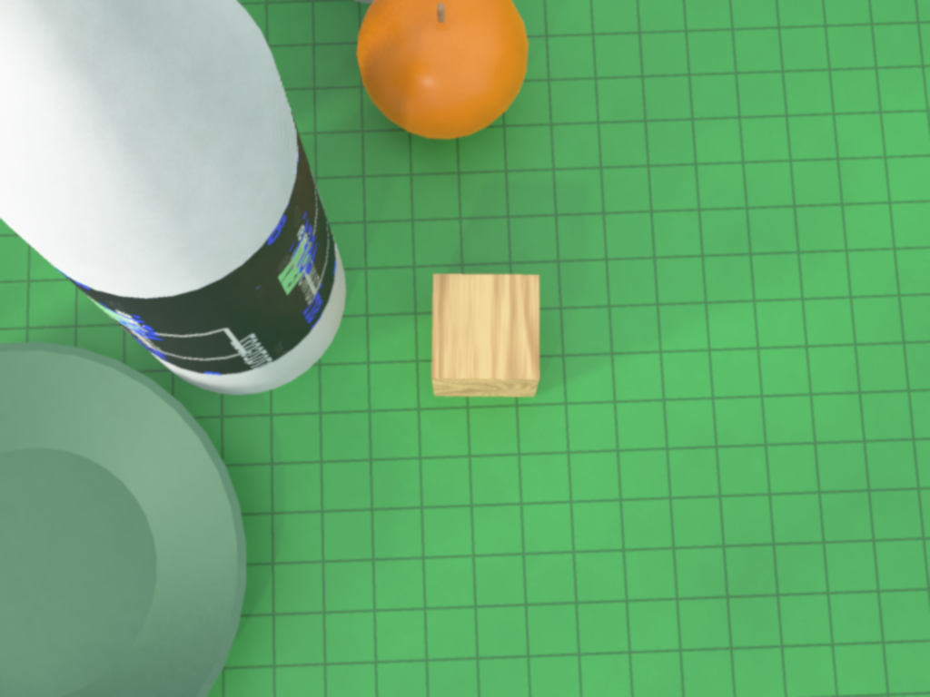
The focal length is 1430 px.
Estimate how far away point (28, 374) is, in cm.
49.5
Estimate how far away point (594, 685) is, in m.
0.493
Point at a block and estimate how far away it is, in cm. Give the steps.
Position in the image: (486, 335)
Opposite edges: (432, 335), (539, 335)
Apparent size = 539 − 432 = 107 px
Physical size ≈ 3.6 cm
Depth = focal length × physical size ÷ apparent size = 1430 × 3.6 ÷ 107 = 48.1 cm
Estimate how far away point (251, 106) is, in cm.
32.6
